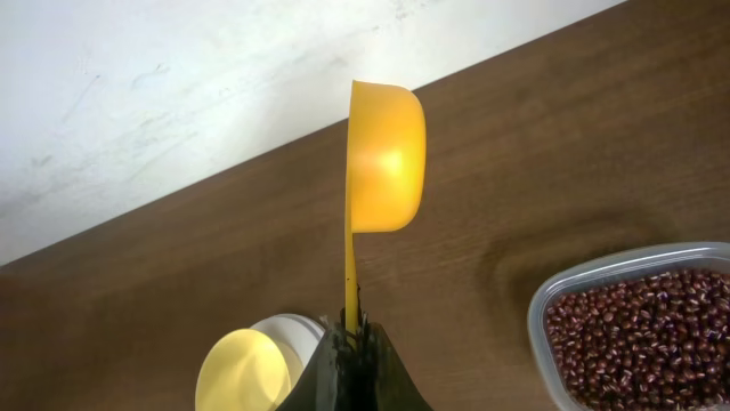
Depth estimate for the surface at [159, 99], please.

It's 18.1 inches away.

The surface at [689, 257] vs the surface at [491, 119], which is nearer the lens?

The surface at [689, 257] is closest.

Based on this photo, what's the distance between the surface at [29, 22] and the surface at [491, 119]?

Just about 19.1 inches.

How far into the scene is the surface at [29, 22], counting from the camera?

It's 13.8 inches away.

camera to the surface at [361, 75] distance pls

The depth is 18.5 inches.

